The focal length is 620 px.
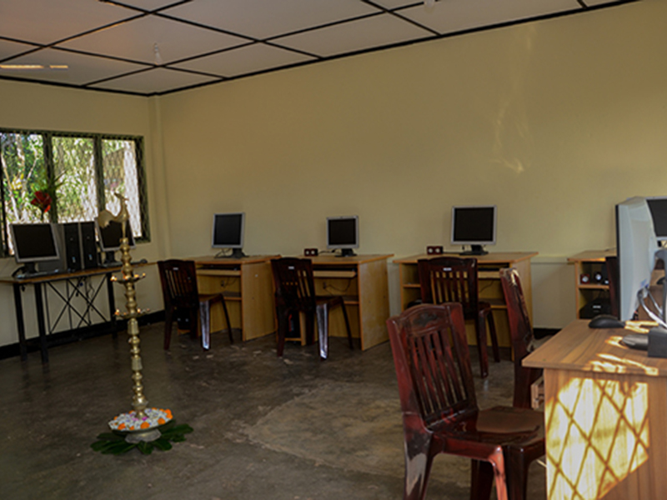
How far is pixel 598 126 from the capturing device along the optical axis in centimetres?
521

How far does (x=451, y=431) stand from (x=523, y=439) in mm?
260

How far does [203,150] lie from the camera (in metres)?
7.63

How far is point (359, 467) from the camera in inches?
126

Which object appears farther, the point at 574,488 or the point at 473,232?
the point at 473,232

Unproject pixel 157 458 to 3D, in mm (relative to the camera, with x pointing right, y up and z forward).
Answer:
(-1000, -1191, 3545)

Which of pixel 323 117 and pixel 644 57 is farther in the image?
pixel 323 117

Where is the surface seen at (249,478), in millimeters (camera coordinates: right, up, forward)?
(-429, -1175, 3178)

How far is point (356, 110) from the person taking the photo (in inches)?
253

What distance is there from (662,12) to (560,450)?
422 centimetres

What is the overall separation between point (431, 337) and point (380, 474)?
104cm

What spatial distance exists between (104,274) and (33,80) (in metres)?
2.22

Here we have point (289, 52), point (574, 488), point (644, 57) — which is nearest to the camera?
point (574, 488)

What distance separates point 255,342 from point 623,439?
4.65 metres

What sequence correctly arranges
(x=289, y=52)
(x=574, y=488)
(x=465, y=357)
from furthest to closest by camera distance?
(x=289, y=52)
(x=465, y=357)
(x=574, y=488)

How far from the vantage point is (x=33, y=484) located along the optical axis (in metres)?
3.29

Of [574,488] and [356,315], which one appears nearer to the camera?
[574,488]

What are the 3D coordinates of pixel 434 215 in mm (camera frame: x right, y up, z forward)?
(1001, 342, 6066)

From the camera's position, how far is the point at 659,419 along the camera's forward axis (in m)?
1.94

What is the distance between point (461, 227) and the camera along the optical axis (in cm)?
566

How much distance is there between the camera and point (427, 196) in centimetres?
609

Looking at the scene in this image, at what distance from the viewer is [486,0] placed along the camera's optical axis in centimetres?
480

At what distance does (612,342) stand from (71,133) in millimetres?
6489
